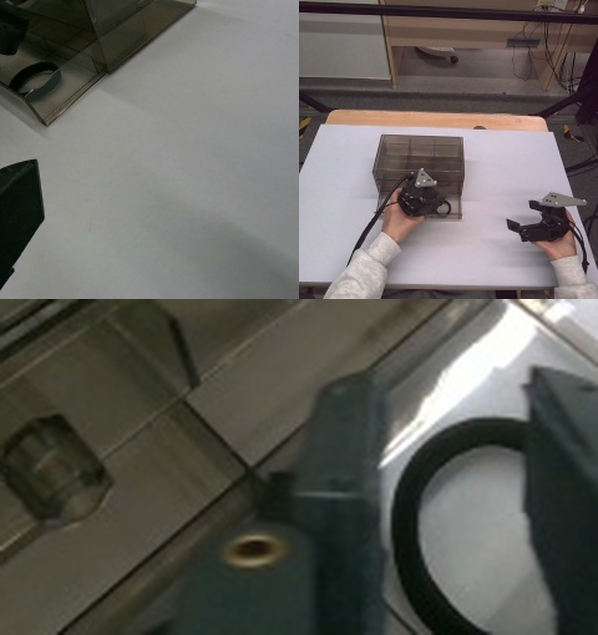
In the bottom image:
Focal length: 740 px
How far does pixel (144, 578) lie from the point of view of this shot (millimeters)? Approx. 137 millimeters.
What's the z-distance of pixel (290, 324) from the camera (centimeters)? Approx. 15.3 centimeters.
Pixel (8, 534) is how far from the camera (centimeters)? Approx. 9.3 centimeters.
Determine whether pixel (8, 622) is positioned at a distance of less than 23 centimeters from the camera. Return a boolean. True
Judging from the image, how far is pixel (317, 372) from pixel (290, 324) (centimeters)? Approx. 1.2 centimeters.
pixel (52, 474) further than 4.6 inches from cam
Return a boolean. False
